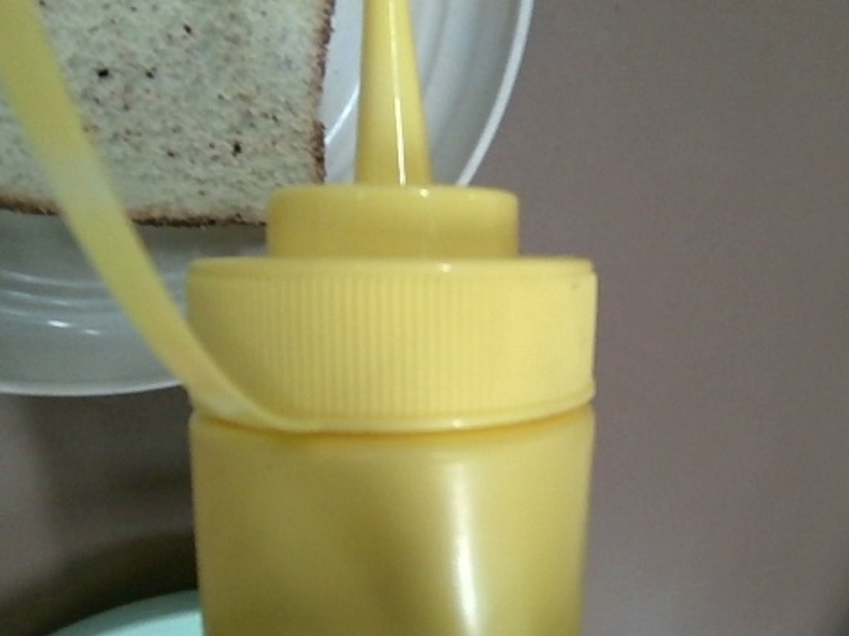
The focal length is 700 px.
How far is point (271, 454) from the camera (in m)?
0.08
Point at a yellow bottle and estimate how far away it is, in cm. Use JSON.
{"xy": [392, 546], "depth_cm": 8.0}
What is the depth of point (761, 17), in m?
0.23
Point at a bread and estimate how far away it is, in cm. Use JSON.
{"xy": [191, 45], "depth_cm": 16.0}
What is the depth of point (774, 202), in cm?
28.3
